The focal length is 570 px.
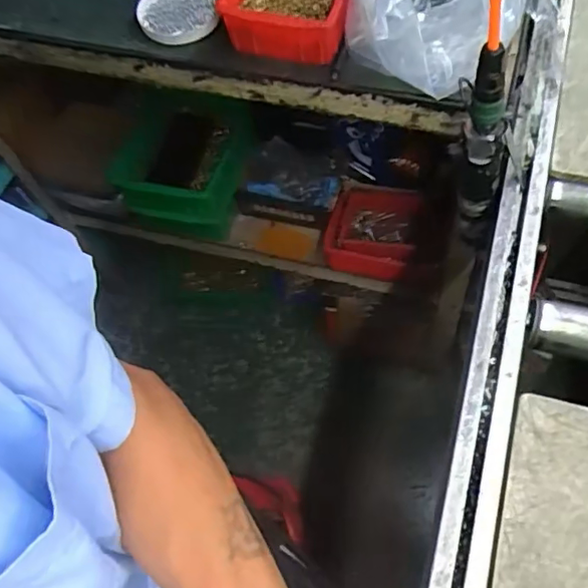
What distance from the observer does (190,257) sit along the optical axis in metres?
1.39

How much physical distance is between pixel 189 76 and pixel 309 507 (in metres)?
0.88

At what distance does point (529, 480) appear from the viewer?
42.8cm

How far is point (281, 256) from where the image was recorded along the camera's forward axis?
1.01m

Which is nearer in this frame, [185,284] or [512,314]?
[512,314]

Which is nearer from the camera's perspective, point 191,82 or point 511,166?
point 511,166

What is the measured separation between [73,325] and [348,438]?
38.72 inches

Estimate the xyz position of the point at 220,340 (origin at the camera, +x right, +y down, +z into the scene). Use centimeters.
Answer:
(-16.8, 10.7, 133.6)

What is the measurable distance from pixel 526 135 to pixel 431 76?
0.12 meters

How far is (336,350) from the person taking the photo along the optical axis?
127.5 cm

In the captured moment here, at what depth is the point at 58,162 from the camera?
0.94 m

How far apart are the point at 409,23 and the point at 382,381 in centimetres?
82.7

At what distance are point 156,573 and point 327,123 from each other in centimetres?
86.1

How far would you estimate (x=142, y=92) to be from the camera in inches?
41.36

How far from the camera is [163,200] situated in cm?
94.6

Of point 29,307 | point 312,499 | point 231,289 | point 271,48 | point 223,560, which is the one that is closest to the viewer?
point 29,307

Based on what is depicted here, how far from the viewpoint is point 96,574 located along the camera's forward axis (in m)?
0.30

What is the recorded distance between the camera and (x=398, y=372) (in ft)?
4.06

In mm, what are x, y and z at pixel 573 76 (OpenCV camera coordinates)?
(304, -237, 596)

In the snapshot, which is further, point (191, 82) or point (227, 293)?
point (227, 293)

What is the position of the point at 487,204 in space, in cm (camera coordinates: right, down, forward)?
(20.2, -9.4, 58.0)

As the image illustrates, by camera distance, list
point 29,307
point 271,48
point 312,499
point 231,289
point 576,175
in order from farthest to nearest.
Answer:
point 231,289 → point 312,499 → point 271,48 → point 576,175 → point 29,307

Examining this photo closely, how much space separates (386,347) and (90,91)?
0.77 meters
